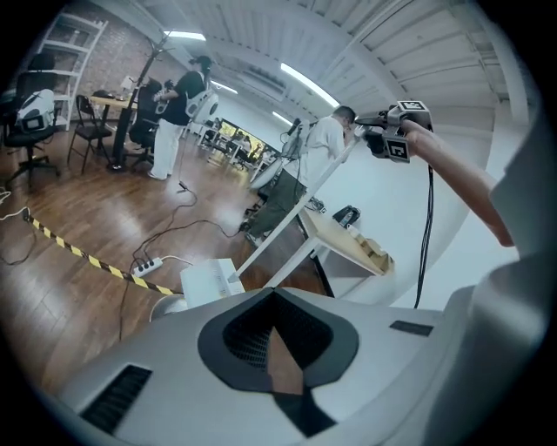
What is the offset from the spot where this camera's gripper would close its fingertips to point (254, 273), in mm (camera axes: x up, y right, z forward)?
(-476, -199, 1097)

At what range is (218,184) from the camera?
7.650ft

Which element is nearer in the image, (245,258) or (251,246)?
(245,258)

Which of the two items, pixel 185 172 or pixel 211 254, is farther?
pixel 185 172

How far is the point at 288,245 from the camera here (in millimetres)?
2041

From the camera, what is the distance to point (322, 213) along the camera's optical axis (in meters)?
1.368

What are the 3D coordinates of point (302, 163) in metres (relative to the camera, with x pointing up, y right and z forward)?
(0.472, 0.241, 1.063)

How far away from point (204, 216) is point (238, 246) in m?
0.541

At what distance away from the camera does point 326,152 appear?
3.334 ft

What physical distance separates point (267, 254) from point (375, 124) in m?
1.519

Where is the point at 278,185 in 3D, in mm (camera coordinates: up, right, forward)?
(304, 35, 1208)

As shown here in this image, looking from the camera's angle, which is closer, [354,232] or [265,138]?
[354,232]

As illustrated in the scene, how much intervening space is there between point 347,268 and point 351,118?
5.417 feet

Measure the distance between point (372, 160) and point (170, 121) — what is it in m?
2.945

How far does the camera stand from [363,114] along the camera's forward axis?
2.200m

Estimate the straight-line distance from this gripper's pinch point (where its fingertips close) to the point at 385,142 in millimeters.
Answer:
348

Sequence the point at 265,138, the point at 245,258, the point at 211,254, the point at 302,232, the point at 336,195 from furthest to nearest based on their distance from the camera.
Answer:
the point at 265,138 > the point at 302,232 > the point at 336,195 > the point at 245,258 > the point at 211,254

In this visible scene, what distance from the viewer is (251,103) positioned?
12.728 ft

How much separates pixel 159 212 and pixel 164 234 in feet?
1.014

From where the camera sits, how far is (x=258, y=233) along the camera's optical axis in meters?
1.475

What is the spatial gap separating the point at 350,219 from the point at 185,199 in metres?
2.052

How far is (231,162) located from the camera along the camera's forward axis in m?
4.253

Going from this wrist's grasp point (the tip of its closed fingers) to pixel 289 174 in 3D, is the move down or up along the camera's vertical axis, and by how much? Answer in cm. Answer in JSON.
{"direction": "up", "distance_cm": 44.0}

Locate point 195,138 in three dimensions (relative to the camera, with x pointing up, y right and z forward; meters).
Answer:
(3.171, -3.142, 4.303)

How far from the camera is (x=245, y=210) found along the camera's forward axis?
80.64 inches

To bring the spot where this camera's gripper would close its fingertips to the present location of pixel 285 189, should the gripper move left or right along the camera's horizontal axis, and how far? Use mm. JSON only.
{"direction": "right", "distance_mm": 96}

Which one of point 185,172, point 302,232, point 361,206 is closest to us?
point 361,206
